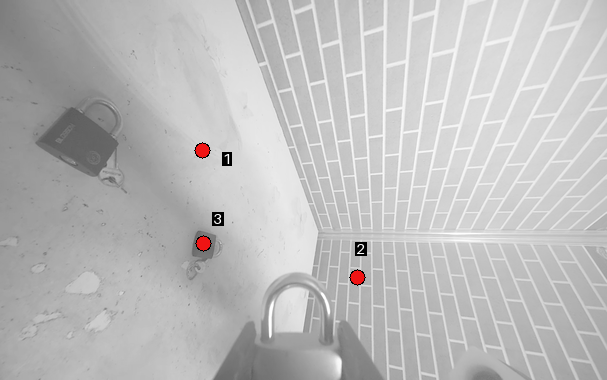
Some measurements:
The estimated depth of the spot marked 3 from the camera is 28.4 cm.
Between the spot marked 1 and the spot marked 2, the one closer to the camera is the spot marked 1.
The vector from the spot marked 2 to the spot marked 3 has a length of 65.4 cm.
